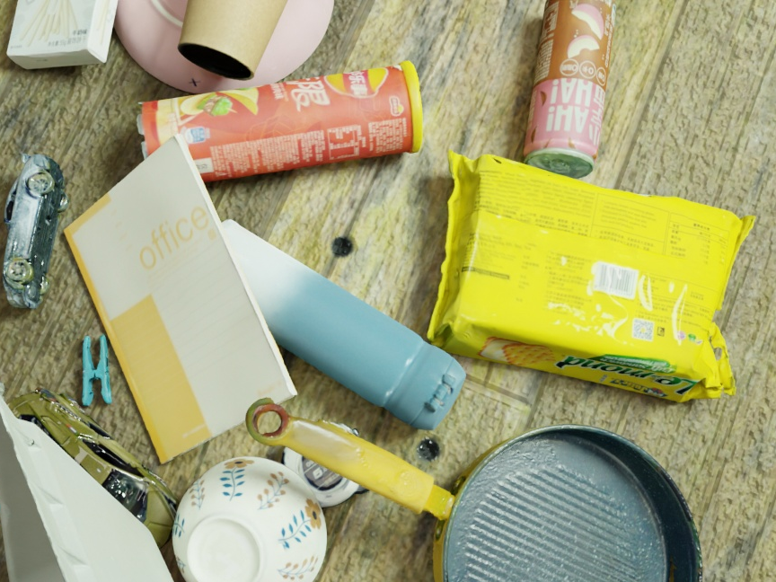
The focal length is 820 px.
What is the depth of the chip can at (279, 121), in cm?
64.9
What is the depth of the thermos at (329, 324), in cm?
62.4
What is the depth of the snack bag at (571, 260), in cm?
63.6
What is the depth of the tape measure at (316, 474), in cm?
62.4
